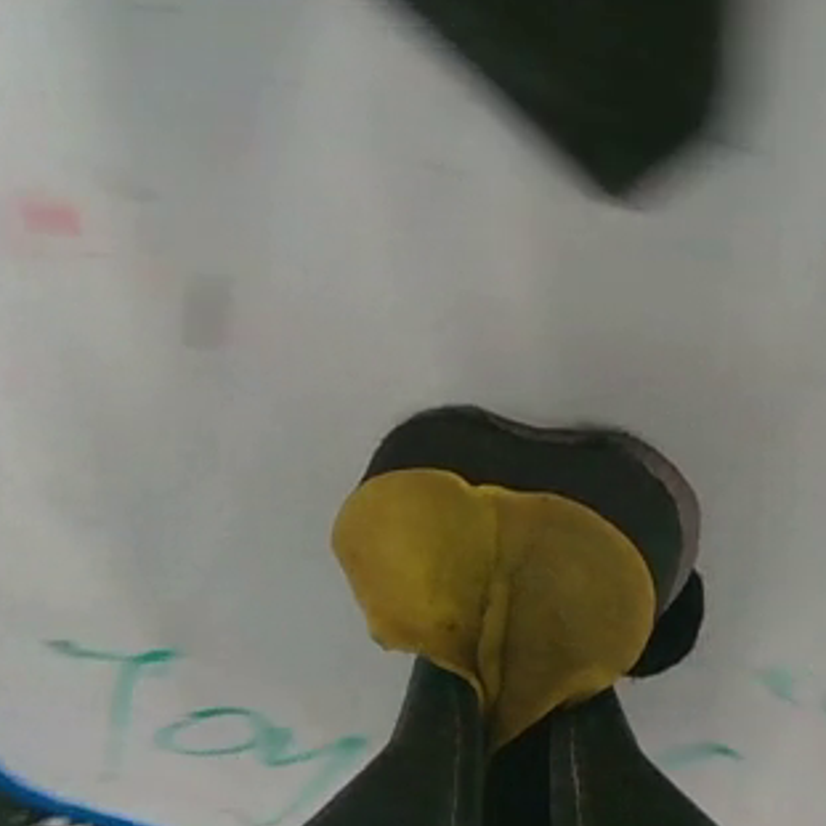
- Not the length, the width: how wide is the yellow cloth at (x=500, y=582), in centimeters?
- 3.1 centimeters.
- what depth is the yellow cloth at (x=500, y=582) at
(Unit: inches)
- 4.6 inches.
